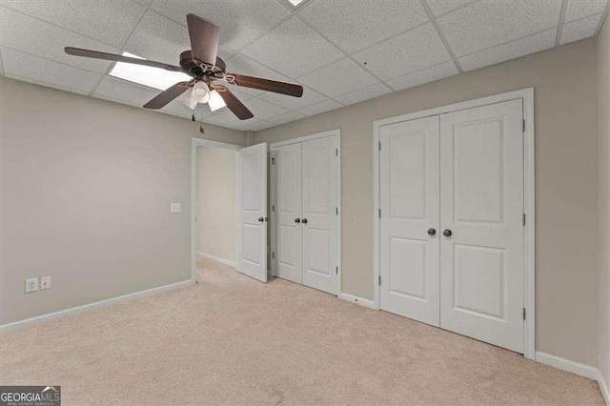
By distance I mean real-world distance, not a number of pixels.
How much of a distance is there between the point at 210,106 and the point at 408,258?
2.71 meters

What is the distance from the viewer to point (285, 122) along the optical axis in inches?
156

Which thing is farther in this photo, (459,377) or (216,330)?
(216,330)

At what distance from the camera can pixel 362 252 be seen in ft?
10.4

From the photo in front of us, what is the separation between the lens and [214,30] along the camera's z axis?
1439mm

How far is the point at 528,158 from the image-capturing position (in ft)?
6.85

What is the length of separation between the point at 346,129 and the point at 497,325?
2404 millimetres

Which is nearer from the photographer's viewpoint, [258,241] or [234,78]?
[234,78]

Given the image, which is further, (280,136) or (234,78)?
(280,136)

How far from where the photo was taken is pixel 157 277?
3.51 metres

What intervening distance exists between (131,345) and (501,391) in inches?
108

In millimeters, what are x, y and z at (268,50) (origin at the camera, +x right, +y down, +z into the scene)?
(-270, -1124, 2014)

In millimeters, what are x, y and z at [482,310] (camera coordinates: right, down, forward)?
(1508, 909, 2324)

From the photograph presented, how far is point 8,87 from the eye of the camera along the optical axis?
2.48m

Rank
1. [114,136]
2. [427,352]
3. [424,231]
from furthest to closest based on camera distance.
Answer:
1. [114,136]
2. [424,231]
3. [427,352]

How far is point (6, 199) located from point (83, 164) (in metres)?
0.68

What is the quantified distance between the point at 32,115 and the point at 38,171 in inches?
20.7

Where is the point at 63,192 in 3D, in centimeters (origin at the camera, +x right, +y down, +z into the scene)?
(-247, -11, 281)

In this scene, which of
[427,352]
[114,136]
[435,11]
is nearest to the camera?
[435,11]

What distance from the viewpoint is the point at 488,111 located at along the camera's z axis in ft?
7.48

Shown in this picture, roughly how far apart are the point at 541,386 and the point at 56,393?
3091 millimetres

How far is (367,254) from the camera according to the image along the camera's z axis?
3.12 metres

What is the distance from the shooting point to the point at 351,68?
7.59 ft
